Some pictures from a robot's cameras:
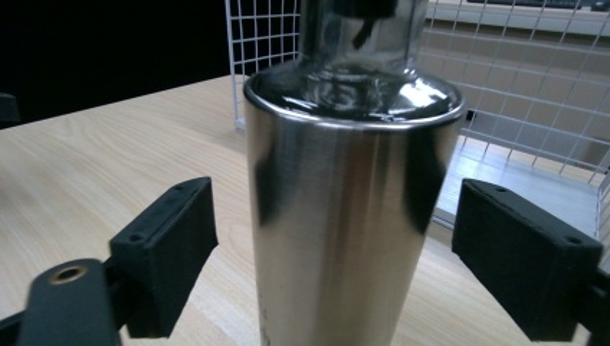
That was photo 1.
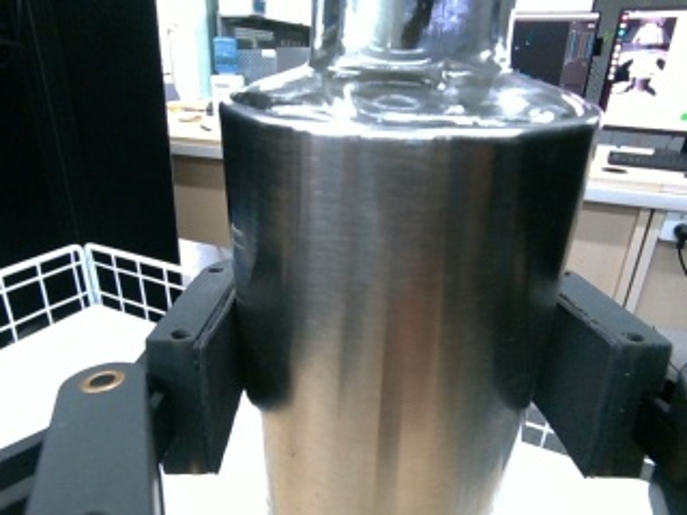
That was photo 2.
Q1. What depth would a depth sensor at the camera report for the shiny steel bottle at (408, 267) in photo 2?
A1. ~2.2 inches

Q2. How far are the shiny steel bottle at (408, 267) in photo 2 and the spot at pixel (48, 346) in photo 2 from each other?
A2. ~13.4 inches

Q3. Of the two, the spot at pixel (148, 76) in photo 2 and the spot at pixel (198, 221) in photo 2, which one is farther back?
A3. The spot at pixel (198, 221) in photo 2

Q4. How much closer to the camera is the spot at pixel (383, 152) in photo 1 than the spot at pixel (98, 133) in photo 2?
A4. 48.1 inches

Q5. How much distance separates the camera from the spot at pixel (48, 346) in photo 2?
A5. ~12.4 inches

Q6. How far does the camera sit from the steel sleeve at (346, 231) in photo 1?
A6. ~3.4 inches

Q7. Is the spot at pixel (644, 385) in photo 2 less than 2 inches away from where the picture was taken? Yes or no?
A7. No

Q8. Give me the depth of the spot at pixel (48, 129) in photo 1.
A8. ~16.3 inches

